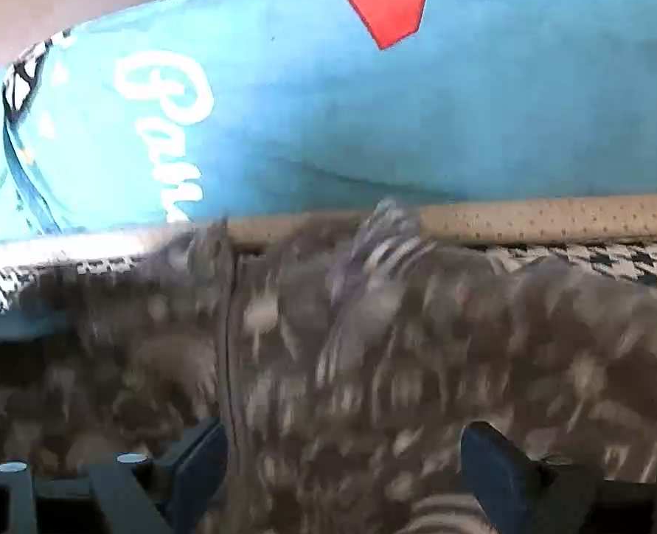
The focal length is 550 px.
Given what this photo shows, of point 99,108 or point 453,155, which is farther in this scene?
point 99,108

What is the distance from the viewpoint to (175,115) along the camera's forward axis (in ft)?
1.243

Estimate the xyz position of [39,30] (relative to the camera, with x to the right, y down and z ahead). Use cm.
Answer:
(-87.3, -72.6, 139.0)

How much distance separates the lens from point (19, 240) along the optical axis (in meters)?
0.458

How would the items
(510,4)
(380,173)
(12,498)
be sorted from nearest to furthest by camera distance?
(12,498), (510,4), (380,173)

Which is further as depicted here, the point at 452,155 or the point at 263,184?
the point at 263,184

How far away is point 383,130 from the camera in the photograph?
0.343m

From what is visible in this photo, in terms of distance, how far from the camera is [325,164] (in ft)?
1.189

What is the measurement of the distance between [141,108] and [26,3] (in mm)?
1395

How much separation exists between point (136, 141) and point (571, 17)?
0.316 m

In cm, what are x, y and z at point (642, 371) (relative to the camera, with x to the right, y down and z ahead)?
(10.1, 3.2, 15.4)

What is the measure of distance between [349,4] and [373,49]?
3.4cm

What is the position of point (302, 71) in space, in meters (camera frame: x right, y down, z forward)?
(-0.017, -0.128, 0.344)

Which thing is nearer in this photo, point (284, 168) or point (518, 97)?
point (518, 97)

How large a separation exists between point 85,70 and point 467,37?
289mm

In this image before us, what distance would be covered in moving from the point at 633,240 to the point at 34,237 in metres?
0.479

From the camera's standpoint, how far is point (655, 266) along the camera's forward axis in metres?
0.267

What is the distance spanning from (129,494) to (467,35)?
0.313 meters

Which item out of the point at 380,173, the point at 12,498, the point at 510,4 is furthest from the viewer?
the point at 380,173

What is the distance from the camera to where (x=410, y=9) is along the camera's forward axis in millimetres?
312

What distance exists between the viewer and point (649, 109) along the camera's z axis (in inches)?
11.29

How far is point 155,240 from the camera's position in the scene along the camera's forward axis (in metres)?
0.399

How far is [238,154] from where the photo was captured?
377 mm
